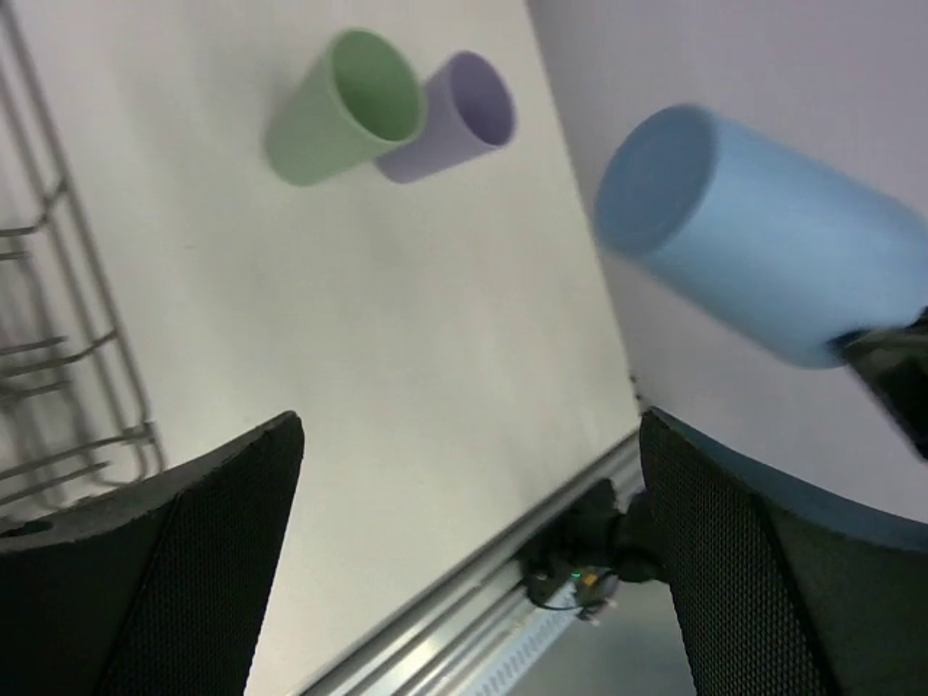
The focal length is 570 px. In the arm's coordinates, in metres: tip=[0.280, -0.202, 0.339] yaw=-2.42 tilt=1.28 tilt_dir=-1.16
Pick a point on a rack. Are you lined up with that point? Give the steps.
Rack: at (79, 435)
Spot straight below the gripper: (121, 472)
Gap right in the picture ≈ -0.028 m
Gap up in the picture ≈ 0.022 m
Picture right, in the arm's axes = (cos(yaw), sin(yaw)) = (cos(-2.42), sin(-2.42)) = (-0.751, -0.661)
Picture up, in the arm's axes = (-sin(yaw), cos(yaw)) = (0.661, -0.751)
Move = gap right × picture right + gap up × picture up = -0.028 × (-0.751, -0.661) + 0.022 × (0.661, -0.751) = (0.036, 0.002) m
Goal = tip + move = (0.280, -0.202) + (0.036, 0.002) = (0.316, -0.200) m
Distance to move = √(0.036² + 0.002²) = 0.036 m
Lined up (within 0.02 m)? 0.036 ≥ 0.02, so no
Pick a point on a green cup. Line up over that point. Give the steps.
Green cup: at (379, 83)
Spot straight below the gripper: (121, 472)
Gap right in the picture ≈ 0.112 m
Gap up in the picture ≈ 0.303 m
Picture right, in the arm's axes = (cos(yaw), sin(yaw)) = (cos(-2.42), sin(-2.42)) = (-0.751, -0.661)
Picture up, in the arm's axes = (-sin(yaw), cos(yaw)) = (0.661, -0.751)
Move = gap right × picture right + gap up × picture up = 0.112 × (-0.751, -0.661) + 0.303 × (0.661, -0.751) = (0.116, -0.302) m
Goal = tip + move = (0.280, -0.202) + (0.116, -0.302) = (0.396, -0.504) m
Distance to move = √(0.116² + (-0.302)²) = 0.324 m
Already lined up (within 0.02 m)? 0.324 ≥ 0.02, so no
